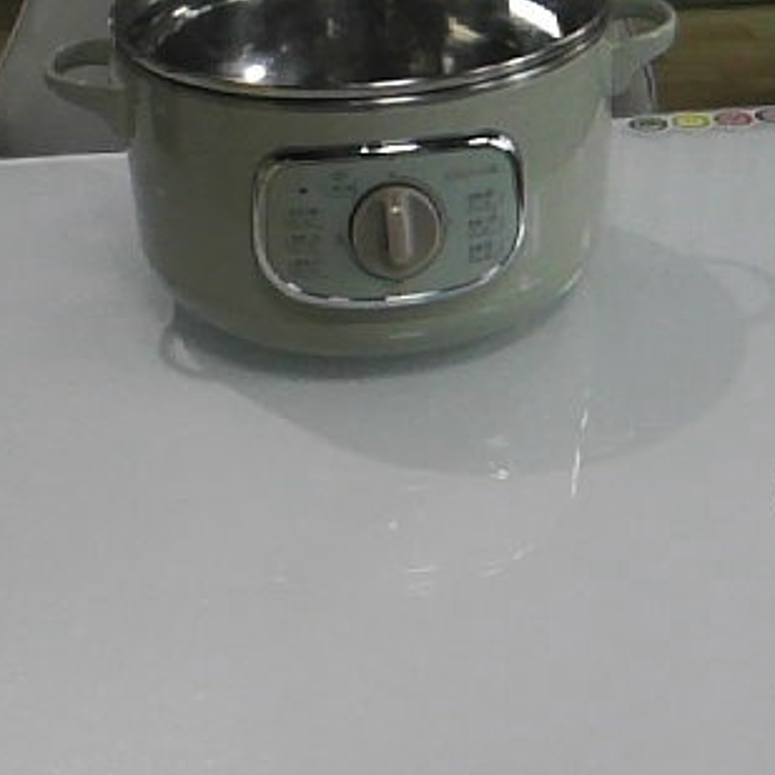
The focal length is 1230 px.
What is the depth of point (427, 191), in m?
0.534
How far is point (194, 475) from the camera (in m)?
0.561
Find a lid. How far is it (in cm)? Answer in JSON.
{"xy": [242, 46], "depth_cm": 64.8}
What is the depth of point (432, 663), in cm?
46.1
